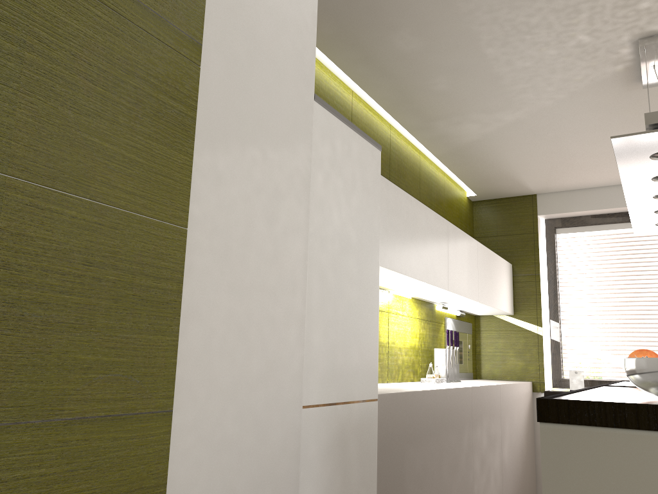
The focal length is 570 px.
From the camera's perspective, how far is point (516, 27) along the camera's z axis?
2512 mm

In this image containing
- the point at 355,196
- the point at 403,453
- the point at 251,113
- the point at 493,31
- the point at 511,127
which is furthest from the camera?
the point at 511,127

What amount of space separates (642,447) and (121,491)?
107 cm

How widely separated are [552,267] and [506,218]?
1.88 ft

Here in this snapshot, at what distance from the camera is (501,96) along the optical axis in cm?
315

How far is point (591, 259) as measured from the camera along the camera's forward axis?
4803 millimetres

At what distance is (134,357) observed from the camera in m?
1.18

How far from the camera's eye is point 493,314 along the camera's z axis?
4.81m

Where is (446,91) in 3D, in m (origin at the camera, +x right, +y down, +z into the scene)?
(0.65, -0.85, 3.12)

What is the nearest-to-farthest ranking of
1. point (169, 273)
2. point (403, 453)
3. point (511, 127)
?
point (169, 273) < point (403, 453) < point (511, 127)

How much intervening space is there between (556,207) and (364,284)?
10.7ft

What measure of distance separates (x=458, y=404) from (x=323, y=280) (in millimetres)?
1498

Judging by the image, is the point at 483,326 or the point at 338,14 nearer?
the point at 338,14

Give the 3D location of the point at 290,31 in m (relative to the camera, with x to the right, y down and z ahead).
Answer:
(-0.12, -0.68, 1.81)

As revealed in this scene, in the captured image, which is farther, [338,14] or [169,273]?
[338,14]

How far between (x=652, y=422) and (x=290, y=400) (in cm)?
92

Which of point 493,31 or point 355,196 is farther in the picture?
point 493,31

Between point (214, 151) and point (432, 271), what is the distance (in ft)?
6.44

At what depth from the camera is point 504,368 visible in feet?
15.7

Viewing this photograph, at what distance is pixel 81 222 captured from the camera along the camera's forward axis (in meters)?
1.09

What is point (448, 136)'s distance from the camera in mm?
3725

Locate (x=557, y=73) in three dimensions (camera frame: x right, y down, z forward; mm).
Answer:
(1160, -879, 2893)

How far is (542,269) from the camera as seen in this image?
492cm
